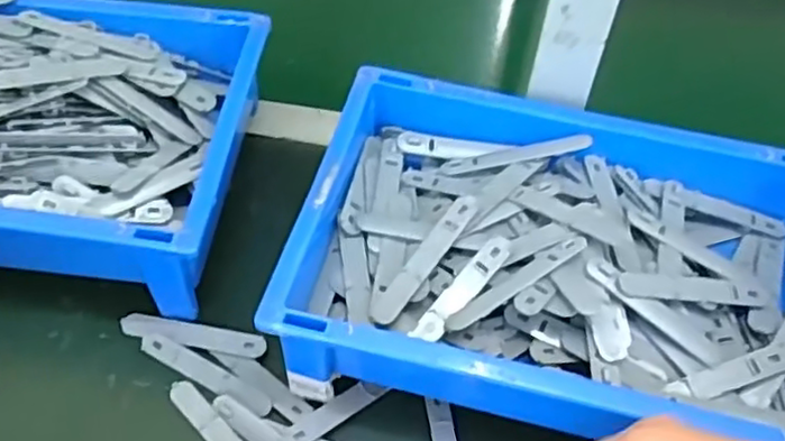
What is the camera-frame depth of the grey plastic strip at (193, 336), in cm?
46.7
